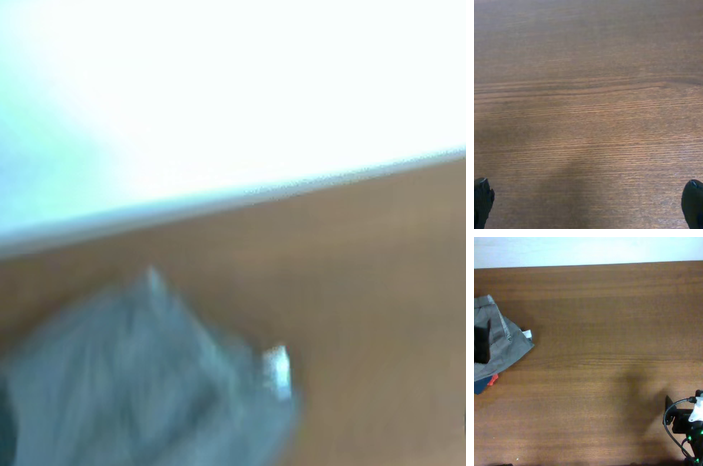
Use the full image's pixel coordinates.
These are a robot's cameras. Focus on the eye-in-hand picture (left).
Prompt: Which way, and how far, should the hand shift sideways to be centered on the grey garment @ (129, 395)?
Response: Around 11.2 centimetres left.

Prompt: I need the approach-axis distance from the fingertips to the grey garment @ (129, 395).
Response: It's 26.6 centimetres.

